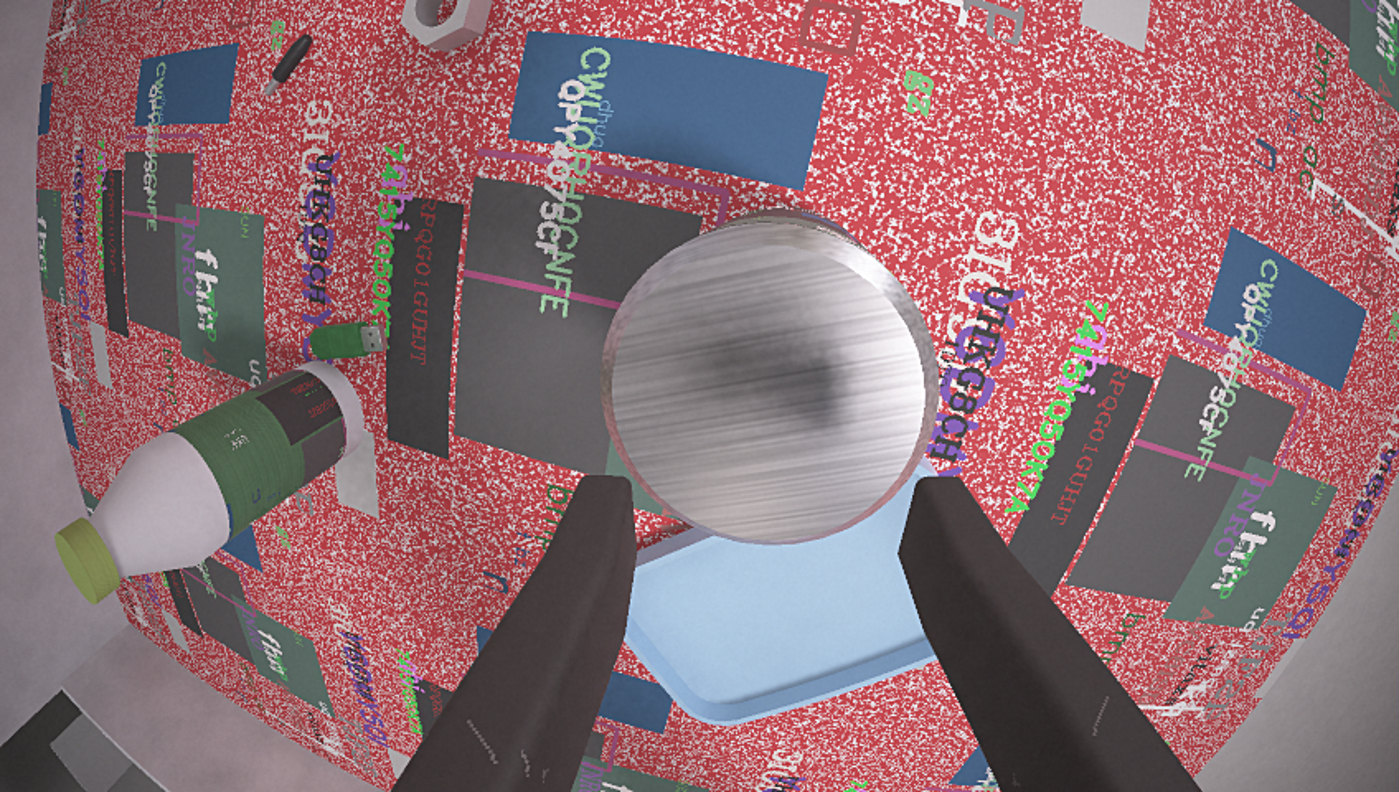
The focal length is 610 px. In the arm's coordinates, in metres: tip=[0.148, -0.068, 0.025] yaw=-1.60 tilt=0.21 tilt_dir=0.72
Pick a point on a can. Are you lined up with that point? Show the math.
Can: pixel (769, 380)
Where the gripper would land: (782, 426)
Gap right in the picture ~ -0.003 m
Gap up in the picture ~ 0.010 m
Picture right, in the arm's axes = (cos(yaw), sin(yaw)) = (cos(-1.60), sin(-1.60)) = (-0.029, -1.000)
Picture up, in the arm's axes = (-sin(yaw), cos(yaw)) = (1.000, -0.029)
Move = gap right * picture right + gap up * picture up = -0.003 * (-0.029, -1.000) + 0.010 * (1.000, -0.029) = (0.010, 0.003) m
Target = tip + move = (0.148, -0.068) + (0.010, 0.003) = (0.158, -0.065) m
Distance to move = sqrt(0.010**2 + 0.003**2) = 0.010 m
Lined up (within 0.02 m)? 0.010 < 0.02, so yes
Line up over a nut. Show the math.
Nut: pixel (451, 32)
Where the gripper would land: (782, 426)
Gap right in the picture ~ -0.130 m
Gap up in the picture ~ 0.114 m
Picture right, in the arm's axes = (cos(yaw), sin(yaw)) = (cos(-1.60), sin(-1.60)) = (-0.029, -1.000)
Picture up, in the arm's axes = (-sin(yaw), cos(yaw)) = (1.000, -0.029)
Move = gap right * picture right + gap up * picture up = -0.130 * (-0.029, -1.000) + 0.114 * (1.000, -0.029) = (0.118, 0.127) m
Target = tip + move = (0.148, -0.068) + (0.118, 0.127) = (0.266, 0.059) m
Distance to move = sqrt(0.118**2 + 0.127**2) = 0.173 m
Lined up already (within 0.02 m)? 0.173 >= 0.02, so no
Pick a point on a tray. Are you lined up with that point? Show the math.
Tray: pixel (776, 616)
Where the gripper would land: (782, 426)
Gap right in the picture ~ 0.002 m
Gap up in the picture ~ -0.143 m
Picture right, in the arm's axes = (cos(yaw), sin(yaw)) = (cos(-1.60), sin(-1.60)) = (-0.029, -1.000)
Picture up, in the arm's axes = (-sin(yaw), cos(yaw)) = (1.000, -0.029)
Move = gap right * picture right + gap up * picture up = 0.002 * (-0.029, -1.000) + (-0.143) * (1.000, -0.029) = (-0.143, 0.002) m
Target = tip + move = (0.148, -0.068) + (-0.143, 0.002) = (0.005, -0.066) m
Distance to move = sqrt((-0.143)**2 + 0.002**2) = 0.143 m
Lined up (within 0.02 m)? 0.143 >= 0.02, so no
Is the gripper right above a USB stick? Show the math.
USB stick: pixel (347, 340)
Where the gripper would land: (782, 426)
Gap right in the picture ~ -0.203 m
Gap up in the picture ~ -0.015 m, ignoring height (the point only appears above the landing spot because of the viewpoint)
Picture right, in the arm's axes = (cos(yaw), sin(yaw)) = (cos(-1.60), sin(-1.60)) = (-0.029, -1.000)
Picture up, in the arm's axes = (-sin(yaw), cos(yaw)) = (1.000, -0.029)
Move = gap right * picture right + gap up * picture up = -0.203 * (-0.029, -1.000) + (-0.015) * (1.000, -0.029) = (-0.009, 0.203) m
Target = tip + move = (0.148, -0.068) + (-0.009, 0.203) = (0.139, 0.135) m
Distance to move = sqrt((-0.009)**2 + 0.203**2) = 0.203 m
Lined up (within 0.02 m)? 0.203 >= 0.02, so no
